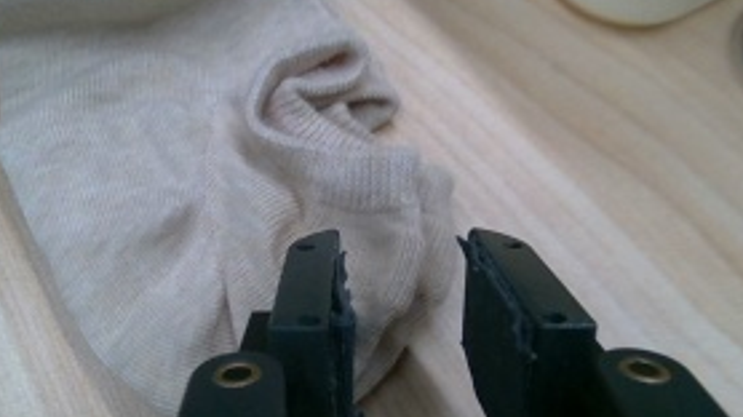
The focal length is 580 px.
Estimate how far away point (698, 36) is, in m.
0.171
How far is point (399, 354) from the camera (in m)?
0.122
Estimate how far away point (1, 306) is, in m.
0.124
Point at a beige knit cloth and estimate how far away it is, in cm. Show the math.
Pixel: (196, 97)
Opposite edges: (19, 207), (372, 62)
Size in pixels = sqrt((372 - 19)**2 + (207 - 62)**2) = 382 px
Real size ~ 8.6 cm
Distance from the camera = focal length * real size / size in pixels = 580 * 8.6 / 382 = 13.1 cm
